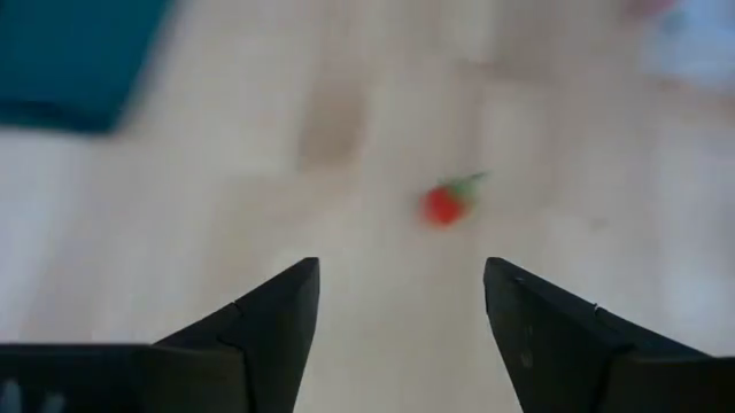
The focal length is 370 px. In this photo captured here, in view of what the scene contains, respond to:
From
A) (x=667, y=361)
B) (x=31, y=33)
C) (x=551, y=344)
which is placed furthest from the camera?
(x=31, y=33)

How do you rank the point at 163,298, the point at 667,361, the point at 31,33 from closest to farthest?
the point at 667,361 < the point at 163,298 < the point at 31,33

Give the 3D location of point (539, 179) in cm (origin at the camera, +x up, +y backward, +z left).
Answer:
(2.3, -27.6, -12.5)

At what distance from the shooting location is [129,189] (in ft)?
0.805

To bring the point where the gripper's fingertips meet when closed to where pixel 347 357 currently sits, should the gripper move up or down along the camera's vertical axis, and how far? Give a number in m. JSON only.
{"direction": "down", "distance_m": 0.073}

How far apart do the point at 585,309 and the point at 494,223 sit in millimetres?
197

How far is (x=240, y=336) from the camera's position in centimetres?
6.2

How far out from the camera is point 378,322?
0.239 metres

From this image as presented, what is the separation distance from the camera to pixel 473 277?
9.93 inches

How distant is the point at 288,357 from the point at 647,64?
375mm

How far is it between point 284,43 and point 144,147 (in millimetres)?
128

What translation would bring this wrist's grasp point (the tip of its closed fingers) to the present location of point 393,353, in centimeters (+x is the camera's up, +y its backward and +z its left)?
(-7.2, -12.5, -0.4)

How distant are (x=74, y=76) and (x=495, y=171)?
0.298m

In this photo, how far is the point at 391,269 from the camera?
0.249 metres

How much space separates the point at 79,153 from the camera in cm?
24.8

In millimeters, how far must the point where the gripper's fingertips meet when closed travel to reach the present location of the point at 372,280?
139

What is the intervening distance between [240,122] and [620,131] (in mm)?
293

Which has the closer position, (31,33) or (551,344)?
(551,344)

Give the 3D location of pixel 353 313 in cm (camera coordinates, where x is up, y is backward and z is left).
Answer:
(-6.6, -23.9, 1.1)

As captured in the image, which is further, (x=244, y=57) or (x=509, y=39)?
(x=509, y=39)

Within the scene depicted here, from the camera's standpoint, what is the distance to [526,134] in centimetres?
28.4

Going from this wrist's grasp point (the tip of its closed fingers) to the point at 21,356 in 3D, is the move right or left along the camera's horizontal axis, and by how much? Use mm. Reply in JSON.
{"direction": "left", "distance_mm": 44}

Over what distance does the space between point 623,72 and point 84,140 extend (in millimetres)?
415

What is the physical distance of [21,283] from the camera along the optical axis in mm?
224

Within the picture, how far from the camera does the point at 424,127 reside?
278 millimetres

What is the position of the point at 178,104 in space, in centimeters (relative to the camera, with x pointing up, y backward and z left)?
(7.5, -26.4, 13.7)

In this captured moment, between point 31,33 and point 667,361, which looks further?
point 31,33
